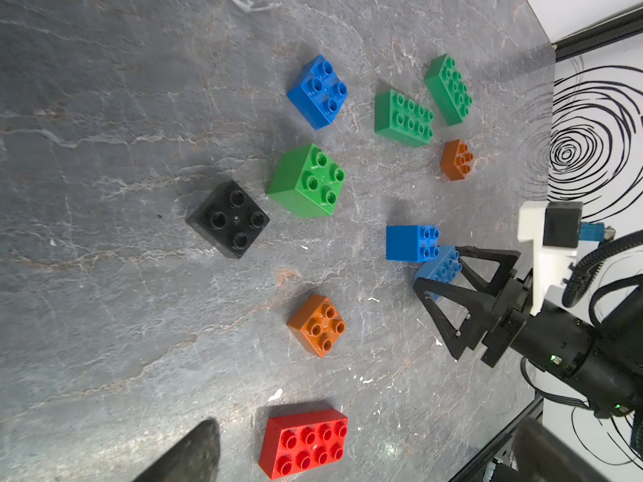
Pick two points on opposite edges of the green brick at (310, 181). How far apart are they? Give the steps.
Actual span ≈ 4.7 cm
Endpoints: (276, 168), (339, 193)
Span in pixels = sqrt((339 - 276)^2 + (193 - 168)^2) = 68 px
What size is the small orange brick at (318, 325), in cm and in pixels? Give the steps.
Actual span ≈ 3.6 cm
Endpoints: (300, 308), (335, 341)
Span in pixels = sqrt((335 - 300)^2 + (341 - 308)^2) = 48 px
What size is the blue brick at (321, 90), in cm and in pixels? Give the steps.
Actual span ≈ 3.7 cm
Endpoints: (299, 110), (338, 77)
Span in pixels = sqrt((338 - 299)^2 + (110 - 77)^2) = 51 px
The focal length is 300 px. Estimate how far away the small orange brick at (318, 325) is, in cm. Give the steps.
Distance from the camera = focal length * actual span / span in pixels = 300 * 3.6 / 48 = 22.5 cm
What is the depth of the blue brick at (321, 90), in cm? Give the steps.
Distance from the camera = focal length * actual span / span in pixels = 300 * 3.7 / 51 = 21.8 cm
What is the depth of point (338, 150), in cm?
25.4
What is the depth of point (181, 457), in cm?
7.6
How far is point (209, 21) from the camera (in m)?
0.181
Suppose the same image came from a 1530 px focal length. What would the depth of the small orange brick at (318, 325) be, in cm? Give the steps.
Distance from the camera = focal length * actual span / span in pixels = 1530 * 3.6 / 48 = 114.8 cm
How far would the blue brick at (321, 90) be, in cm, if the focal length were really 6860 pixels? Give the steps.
Distance from the camera = focal length * actual span / span in pixels = 6860 * 3.7 / 51 = 497.7 cm
